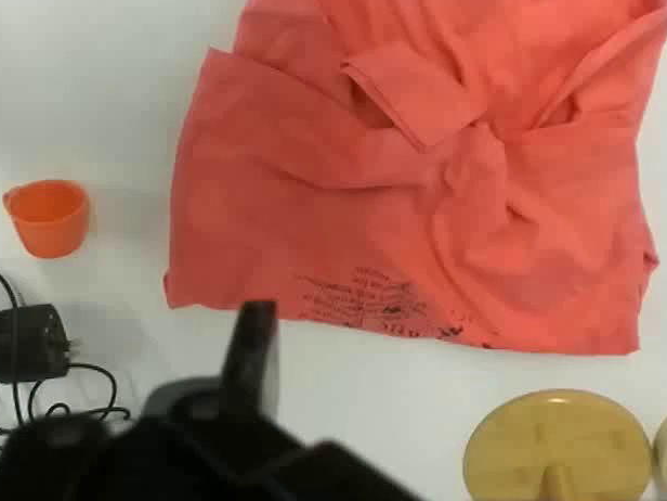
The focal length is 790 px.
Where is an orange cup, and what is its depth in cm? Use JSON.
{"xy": [51, 225], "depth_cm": 59.5}
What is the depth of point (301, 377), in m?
0.703
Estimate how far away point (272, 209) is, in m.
0.614
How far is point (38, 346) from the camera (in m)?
0.661
